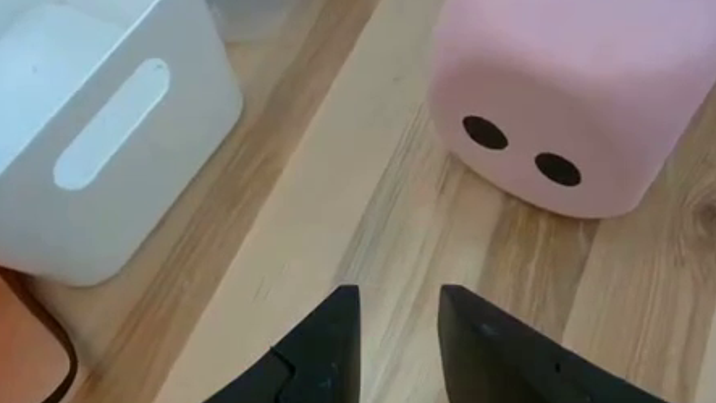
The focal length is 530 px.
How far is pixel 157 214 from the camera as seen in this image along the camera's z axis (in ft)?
0.76

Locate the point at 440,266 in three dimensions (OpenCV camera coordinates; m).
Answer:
(0.032, 0.025, 0.204)

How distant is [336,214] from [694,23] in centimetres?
14.0

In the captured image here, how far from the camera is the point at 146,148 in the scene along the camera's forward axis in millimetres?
207

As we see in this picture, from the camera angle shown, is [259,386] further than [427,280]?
No

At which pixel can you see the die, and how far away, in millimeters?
(597, 68), 139 millimeters

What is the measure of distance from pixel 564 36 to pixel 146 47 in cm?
13.7

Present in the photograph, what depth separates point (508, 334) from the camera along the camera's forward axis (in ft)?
0.26

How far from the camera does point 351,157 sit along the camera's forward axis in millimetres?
235

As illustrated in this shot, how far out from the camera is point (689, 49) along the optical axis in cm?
13.5

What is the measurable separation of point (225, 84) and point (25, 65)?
15.2 cm

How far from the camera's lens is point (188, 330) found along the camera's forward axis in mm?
211

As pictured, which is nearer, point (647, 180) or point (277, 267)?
point (647, 180)

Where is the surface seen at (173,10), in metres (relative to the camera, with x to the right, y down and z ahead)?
(-0.066, -0.068, 0.189)

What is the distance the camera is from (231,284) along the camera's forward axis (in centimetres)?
21.7

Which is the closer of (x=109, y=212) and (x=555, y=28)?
(x=555, y=28)

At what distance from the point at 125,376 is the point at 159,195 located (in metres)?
0.08

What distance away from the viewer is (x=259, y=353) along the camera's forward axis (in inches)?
7.93
